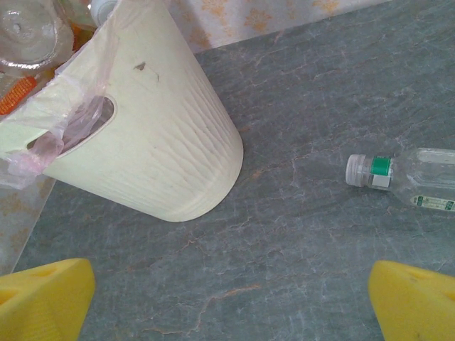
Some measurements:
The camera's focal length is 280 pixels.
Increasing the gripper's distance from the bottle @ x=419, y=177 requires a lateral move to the left.
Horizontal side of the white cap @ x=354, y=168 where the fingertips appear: left
